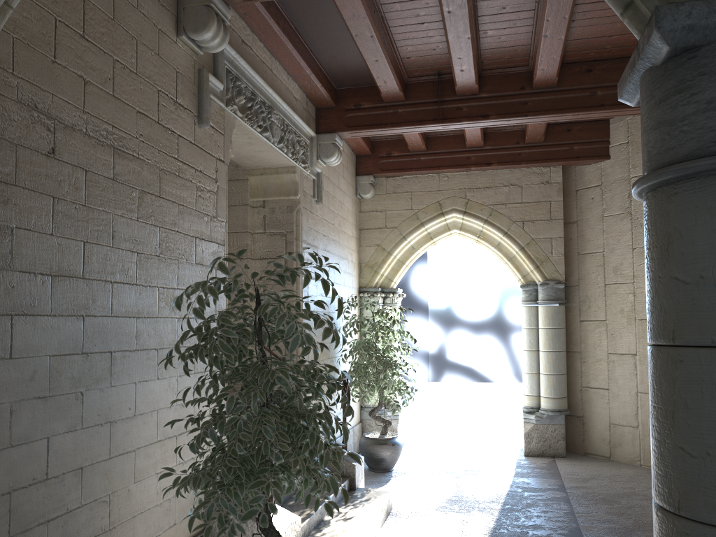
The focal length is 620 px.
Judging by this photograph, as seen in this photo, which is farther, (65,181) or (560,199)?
(560,199)

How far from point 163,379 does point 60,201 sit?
961 millimetres

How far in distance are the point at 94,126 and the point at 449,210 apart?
465cm

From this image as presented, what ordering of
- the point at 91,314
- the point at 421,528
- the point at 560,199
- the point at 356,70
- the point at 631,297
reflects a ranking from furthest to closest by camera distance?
the point at 560,199
the point at 631,297
the point at 356,70
the point at 421,528
the point at 91,314

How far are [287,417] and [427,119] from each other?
3338 mm

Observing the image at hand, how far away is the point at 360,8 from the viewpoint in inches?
141

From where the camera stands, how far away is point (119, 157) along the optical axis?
2.49 m

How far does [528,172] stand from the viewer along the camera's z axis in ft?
20.9

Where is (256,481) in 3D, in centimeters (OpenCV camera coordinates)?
(-34, 63, 211)

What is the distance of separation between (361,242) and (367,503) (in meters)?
3.21

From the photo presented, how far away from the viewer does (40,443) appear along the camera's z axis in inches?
80.3

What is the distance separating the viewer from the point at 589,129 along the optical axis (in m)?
6.12

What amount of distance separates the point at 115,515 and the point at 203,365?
0.91 meters

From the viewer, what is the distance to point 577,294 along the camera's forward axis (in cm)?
637

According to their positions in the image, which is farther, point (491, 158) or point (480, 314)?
point (480, 314)

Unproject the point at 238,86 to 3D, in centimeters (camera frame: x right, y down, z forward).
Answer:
(-70, -124, 363)

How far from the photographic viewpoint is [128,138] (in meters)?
2.56

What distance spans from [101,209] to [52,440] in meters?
0.87

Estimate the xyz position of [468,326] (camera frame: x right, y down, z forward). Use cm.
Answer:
(148, 39, 828)

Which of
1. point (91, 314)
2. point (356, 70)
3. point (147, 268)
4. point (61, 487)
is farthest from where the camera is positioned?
point (356, 70)

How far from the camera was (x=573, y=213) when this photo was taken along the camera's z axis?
6.43m

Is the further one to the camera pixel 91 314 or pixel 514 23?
pixel 514 23

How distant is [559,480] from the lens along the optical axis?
527cm
